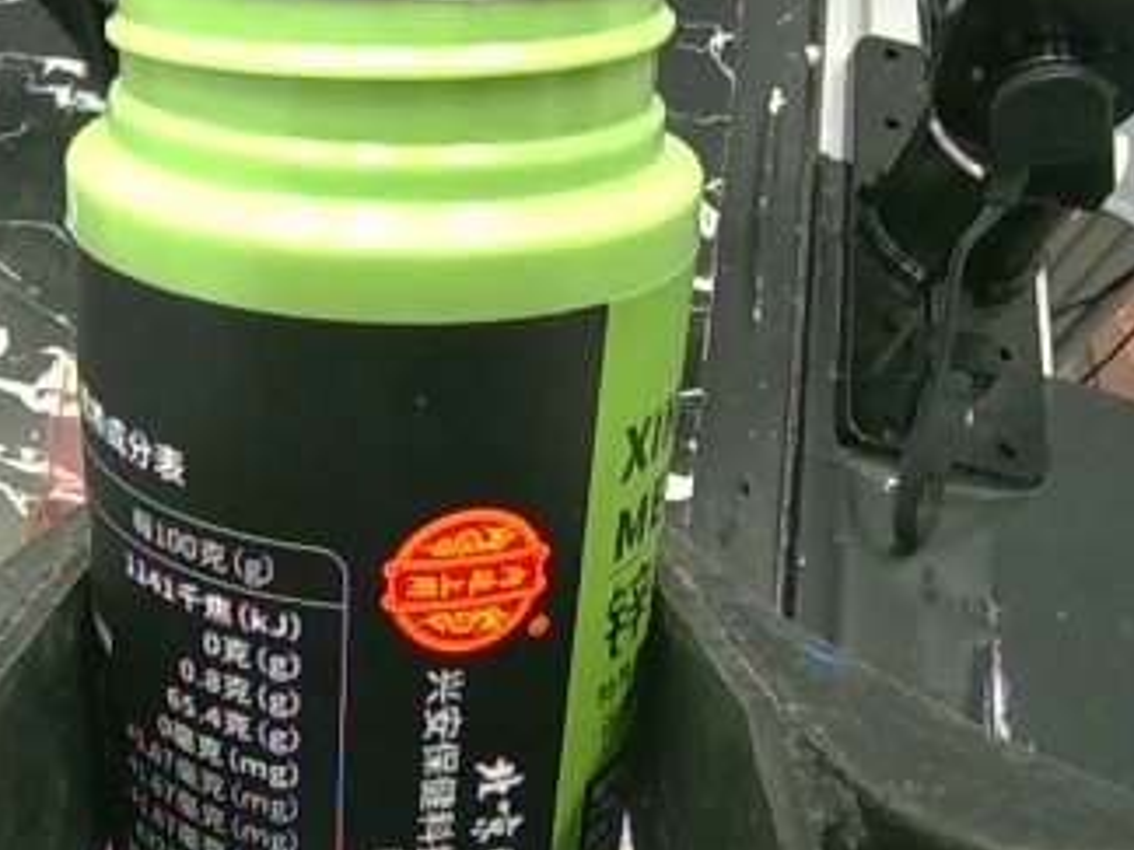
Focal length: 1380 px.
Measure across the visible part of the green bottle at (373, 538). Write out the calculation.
True span ≈ 4.4 cm
Opposite edges: (96, 538), (659, 538)
Span in pixels = 659 - 96 = 563 px
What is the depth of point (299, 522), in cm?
9.4
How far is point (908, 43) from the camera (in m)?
0.563
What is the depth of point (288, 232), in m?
0.086
